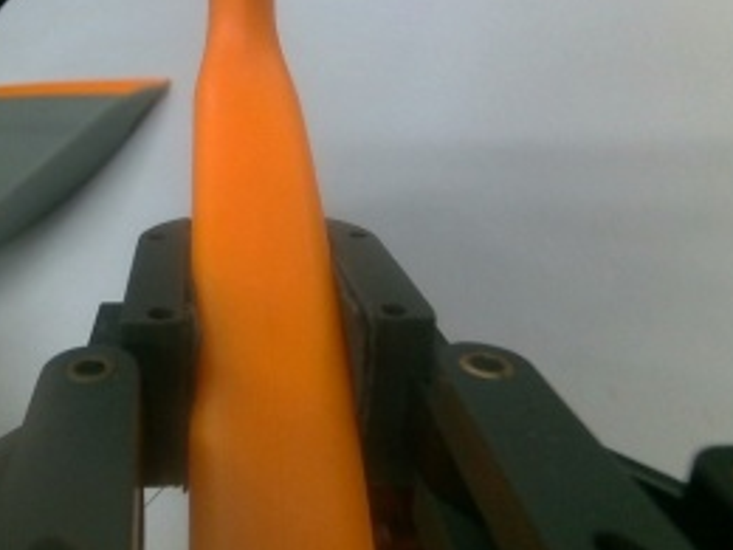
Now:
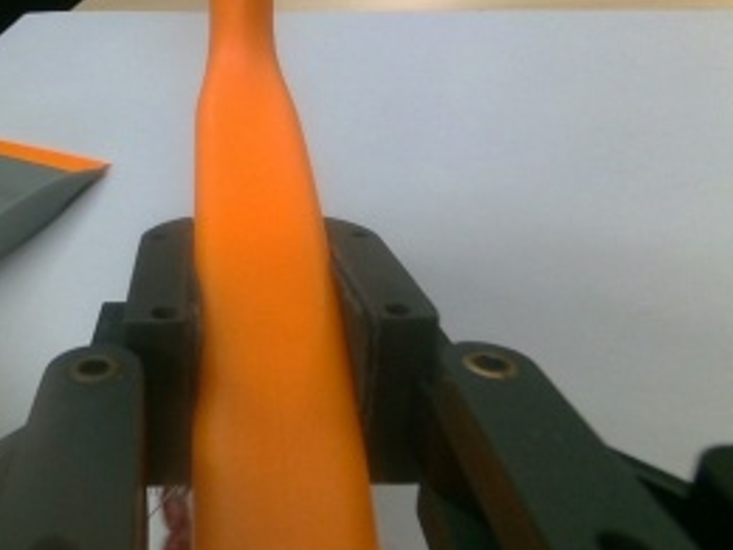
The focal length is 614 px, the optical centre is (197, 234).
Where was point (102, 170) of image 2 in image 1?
[163, 87]
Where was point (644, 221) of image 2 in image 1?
out of view
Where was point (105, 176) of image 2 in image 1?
[168, 93]
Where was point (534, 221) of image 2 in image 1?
[688, 38]
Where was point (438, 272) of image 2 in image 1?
[581, 113]
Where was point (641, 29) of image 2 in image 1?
out of view
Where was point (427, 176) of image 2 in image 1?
[539, 19]
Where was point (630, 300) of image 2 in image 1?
out of view
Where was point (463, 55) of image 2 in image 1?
out of view
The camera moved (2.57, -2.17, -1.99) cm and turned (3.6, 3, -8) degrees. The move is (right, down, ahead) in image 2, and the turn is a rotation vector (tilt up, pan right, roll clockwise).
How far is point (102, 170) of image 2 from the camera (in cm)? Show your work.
Match in image 1: (163, 87)
Lens distortion: small
Without the rotation = (163, 87) rotated by (-3.6, -3, 8) degrees = (149, 121)
Shift in y = 121 - 170 = -49 px
Pixels from centre = 121 - 234 = -113 px
Depth = (focal length * move down - pixels from centre * move ahead) / shift = (614 * (-2.17) - (-113) * (-1.99)) / (-49) = (-1332.38 - 224.87) / (-49) = -1557.25 / (-49) = 31.8 cm
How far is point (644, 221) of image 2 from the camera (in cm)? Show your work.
Match in image 1: out of view, so can't triangulate
Depth by eye ≈ 19.4 cm
